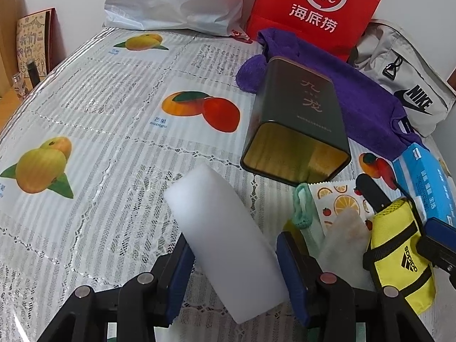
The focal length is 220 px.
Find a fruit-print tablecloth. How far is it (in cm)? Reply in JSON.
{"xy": [96, 119], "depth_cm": 17.7}
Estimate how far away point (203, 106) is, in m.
0.221
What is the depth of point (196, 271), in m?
0.136
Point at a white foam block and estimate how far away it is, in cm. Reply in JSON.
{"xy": [221, 240], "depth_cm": 9.8}
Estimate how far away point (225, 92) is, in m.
0.245
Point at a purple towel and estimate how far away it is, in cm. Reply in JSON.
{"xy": [356, 94], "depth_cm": 36.0}
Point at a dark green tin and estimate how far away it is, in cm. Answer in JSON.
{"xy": [295, 126], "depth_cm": 14.7}
